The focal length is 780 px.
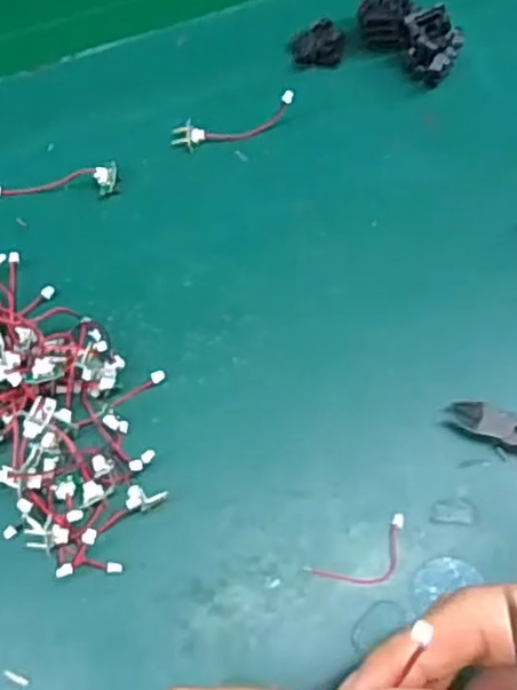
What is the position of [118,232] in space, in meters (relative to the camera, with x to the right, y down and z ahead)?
(-0.067, -0.053, 0.364)

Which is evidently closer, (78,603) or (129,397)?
(78,603)

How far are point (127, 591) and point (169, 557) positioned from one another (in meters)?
0.02

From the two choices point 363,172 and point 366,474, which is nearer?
point 366,474

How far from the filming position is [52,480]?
30.3cm

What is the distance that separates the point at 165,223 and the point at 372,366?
11.9 cm

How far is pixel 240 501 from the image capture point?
12.38 inches

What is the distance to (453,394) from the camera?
13.37 inches

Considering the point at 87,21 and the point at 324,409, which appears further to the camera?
the point at 87,21

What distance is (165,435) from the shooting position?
0.32 meters

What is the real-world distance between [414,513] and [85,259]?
18.2cm

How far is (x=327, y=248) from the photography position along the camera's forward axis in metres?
0.36

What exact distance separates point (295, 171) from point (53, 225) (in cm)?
12.1

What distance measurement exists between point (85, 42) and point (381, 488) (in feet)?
0.92

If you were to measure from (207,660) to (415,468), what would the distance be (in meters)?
0.11

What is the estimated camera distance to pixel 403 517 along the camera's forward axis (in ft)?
1.03

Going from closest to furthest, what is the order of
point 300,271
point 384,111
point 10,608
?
point 10,608, point 300,271, point 384,111

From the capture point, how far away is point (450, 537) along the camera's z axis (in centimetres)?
31.5

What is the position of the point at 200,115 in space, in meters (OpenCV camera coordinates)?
(-0.030, -0.117, 0.391)

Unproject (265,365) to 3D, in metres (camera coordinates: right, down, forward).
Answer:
(0.003, 0.009, 0.338)

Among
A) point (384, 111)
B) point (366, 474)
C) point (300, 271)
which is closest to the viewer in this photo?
point (366, 474)

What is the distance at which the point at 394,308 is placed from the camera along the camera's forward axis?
355mm

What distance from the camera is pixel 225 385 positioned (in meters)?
0.33
